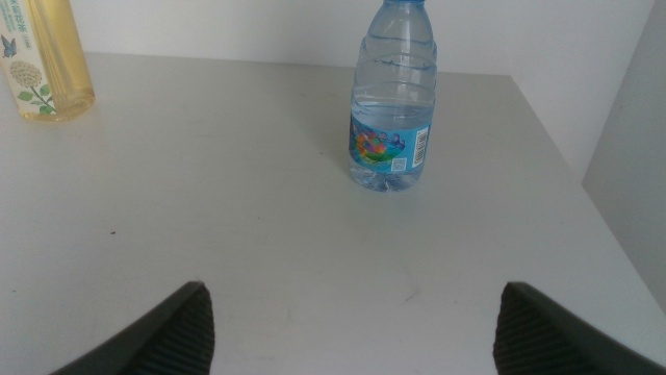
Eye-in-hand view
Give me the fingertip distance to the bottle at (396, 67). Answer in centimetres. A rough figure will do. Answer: 25
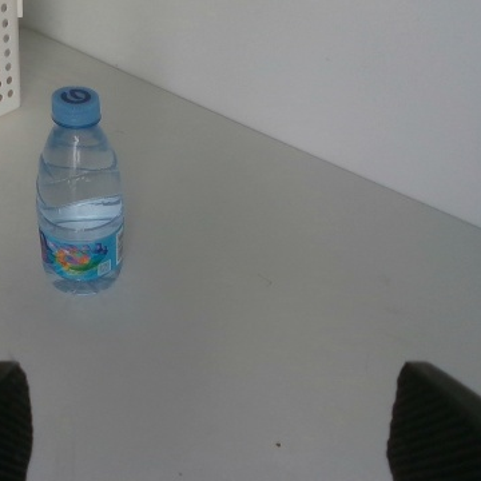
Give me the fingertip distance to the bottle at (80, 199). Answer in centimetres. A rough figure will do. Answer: 32
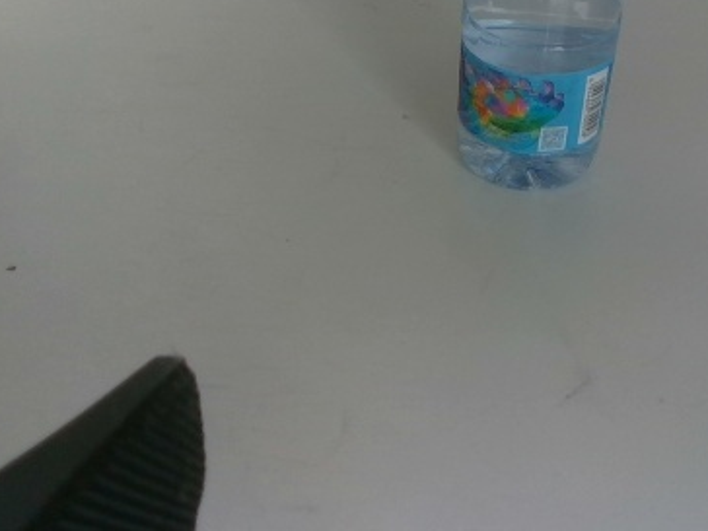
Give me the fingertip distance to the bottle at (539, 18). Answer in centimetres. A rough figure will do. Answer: 25
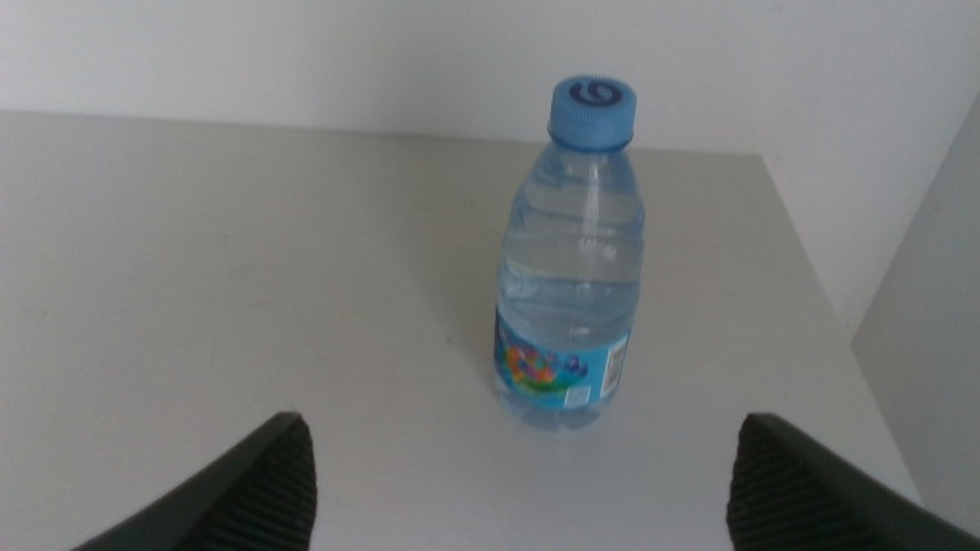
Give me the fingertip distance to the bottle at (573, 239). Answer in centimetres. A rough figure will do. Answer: 17
